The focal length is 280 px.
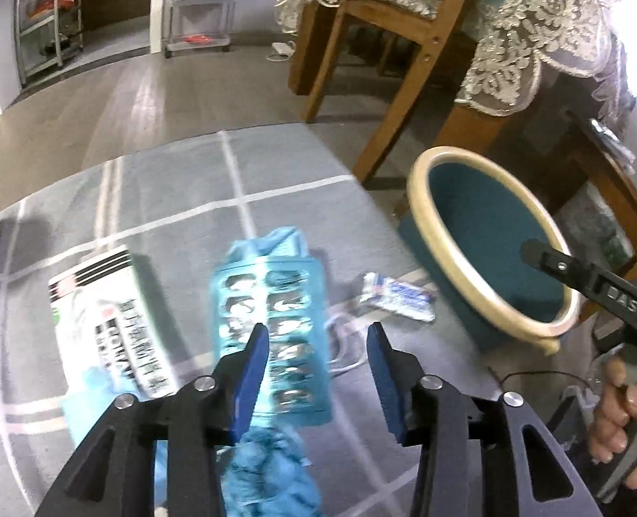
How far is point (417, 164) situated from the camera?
260 millimetres

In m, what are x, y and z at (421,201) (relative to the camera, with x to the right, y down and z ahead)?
(0.089, -0.050, 0.228)

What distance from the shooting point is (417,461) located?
138mm

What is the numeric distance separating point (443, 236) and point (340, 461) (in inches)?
7.05

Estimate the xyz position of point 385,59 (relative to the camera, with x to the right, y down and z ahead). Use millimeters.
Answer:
(356, -1061, 1177)

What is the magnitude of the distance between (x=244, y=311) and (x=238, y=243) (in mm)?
45

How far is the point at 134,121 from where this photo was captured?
0.627 metres

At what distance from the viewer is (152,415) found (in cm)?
6.2

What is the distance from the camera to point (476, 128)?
35.9 cm

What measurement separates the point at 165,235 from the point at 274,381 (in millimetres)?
139

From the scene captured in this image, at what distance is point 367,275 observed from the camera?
0.651ft

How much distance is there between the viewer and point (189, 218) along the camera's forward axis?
0.205 meters

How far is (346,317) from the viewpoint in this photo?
0.188 metres

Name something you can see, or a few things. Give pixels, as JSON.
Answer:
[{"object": "blister pack", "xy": [271, 330]}]

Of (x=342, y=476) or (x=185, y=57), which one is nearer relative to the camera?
(x=342, y=476)

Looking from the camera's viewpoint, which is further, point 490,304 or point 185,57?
point 185,57

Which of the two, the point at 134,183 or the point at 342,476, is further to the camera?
the point at 134,183

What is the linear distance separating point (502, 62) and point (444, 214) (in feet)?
0.877
